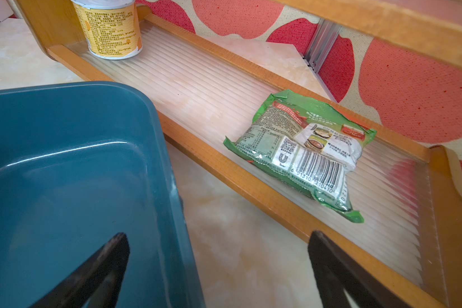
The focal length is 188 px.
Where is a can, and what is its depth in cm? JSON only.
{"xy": [106, 23], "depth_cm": 23.8}
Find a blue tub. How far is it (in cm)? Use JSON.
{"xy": [62, 87], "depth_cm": 15.8}
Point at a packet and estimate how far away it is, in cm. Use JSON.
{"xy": [304, 151], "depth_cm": 17.0}
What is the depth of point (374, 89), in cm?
32.8
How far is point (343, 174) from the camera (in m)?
0.160
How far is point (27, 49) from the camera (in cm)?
28.4
